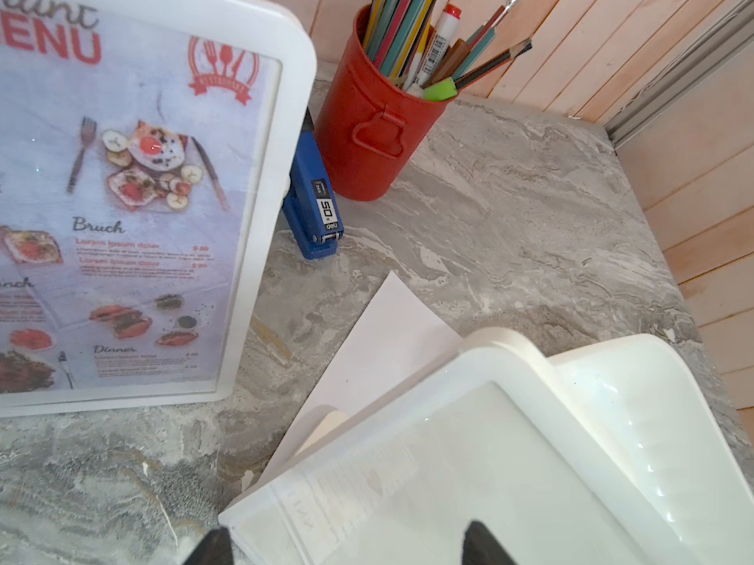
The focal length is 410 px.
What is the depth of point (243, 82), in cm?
12.6
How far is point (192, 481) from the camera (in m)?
0.252
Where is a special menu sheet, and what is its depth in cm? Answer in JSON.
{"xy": [17, 145], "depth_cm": 12.3}
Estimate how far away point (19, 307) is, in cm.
17.0
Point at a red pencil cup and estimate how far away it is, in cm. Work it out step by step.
Position in the image: (375, 123)
Edges: (331, 83), (418, 145)
Size in the image = √((418 − 331)² + (145 − 83)²) = 107 px
Actual size ≈ 8.2 cm
Distance = focal length × actual size / size in the image = 410 × 8.2 / 107 = 31.4 cm
